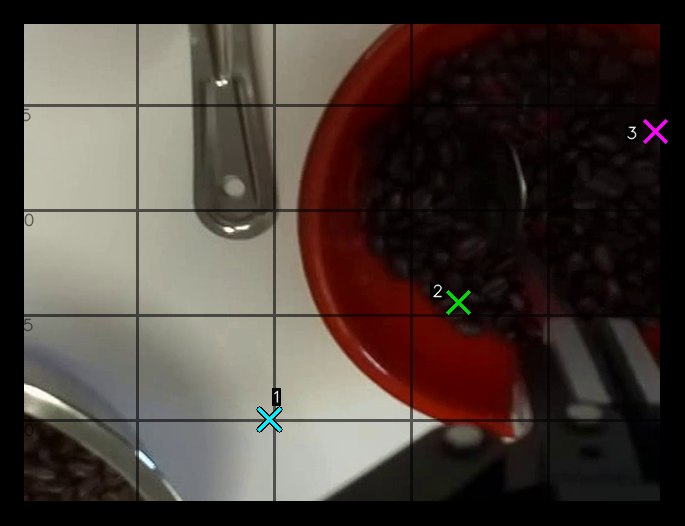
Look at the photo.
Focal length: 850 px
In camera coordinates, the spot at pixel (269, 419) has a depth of 14.0 inches.
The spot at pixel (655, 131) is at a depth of 10.5 inches.
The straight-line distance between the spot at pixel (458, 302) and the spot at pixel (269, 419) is 4.2 inches.
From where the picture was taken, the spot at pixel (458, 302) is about 11.6 inches away.
